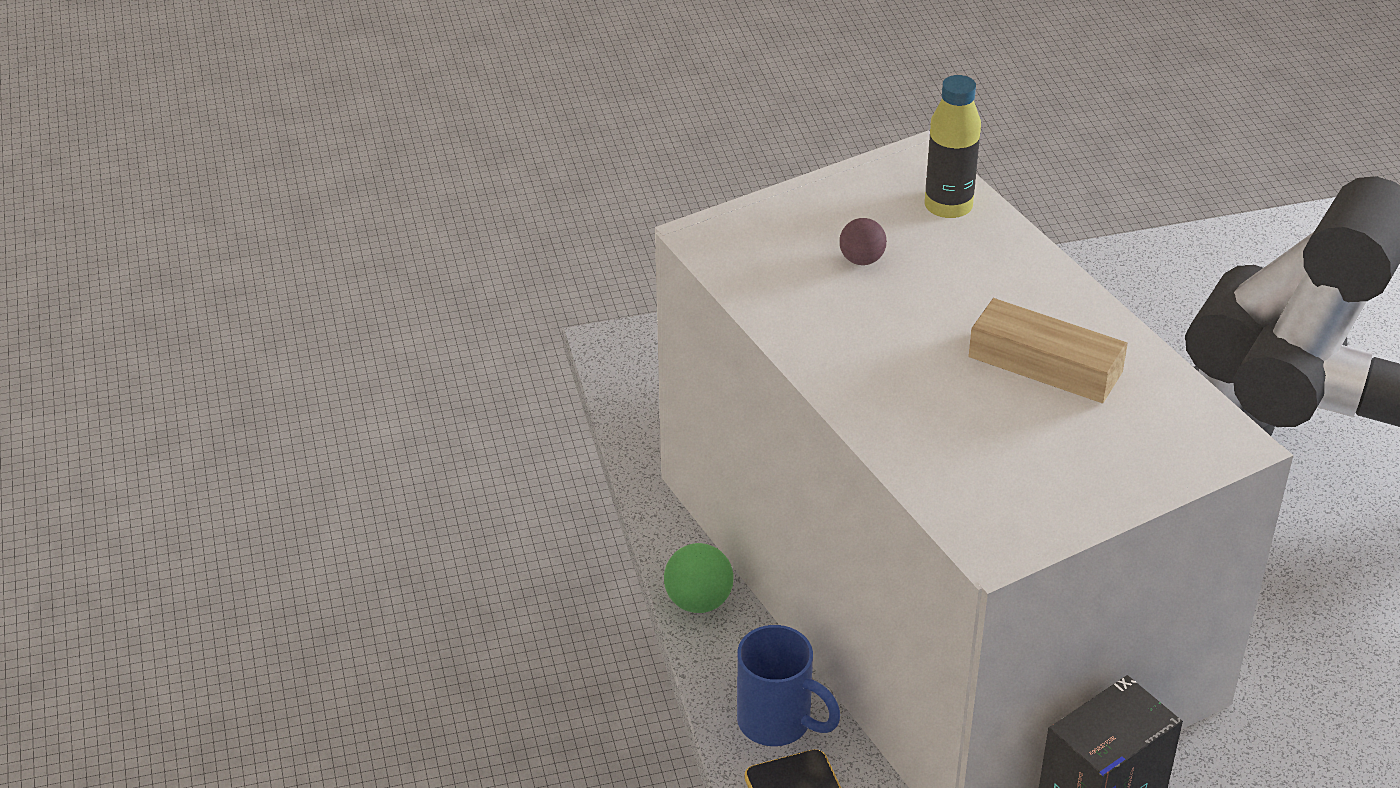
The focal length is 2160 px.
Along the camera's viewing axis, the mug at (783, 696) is 1.91 metres out.
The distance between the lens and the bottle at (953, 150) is 1.96 metres.
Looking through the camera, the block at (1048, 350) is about 1.82 metres away.
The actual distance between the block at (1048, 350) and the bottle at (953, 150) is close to 0.24 metres.
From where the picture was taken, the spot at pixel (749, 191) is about 3.84 metres away.
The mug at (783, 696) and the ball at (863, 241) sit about 0.41 metres from each other.
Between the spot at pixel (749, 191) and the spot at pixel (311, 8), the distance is 1.05 metres.
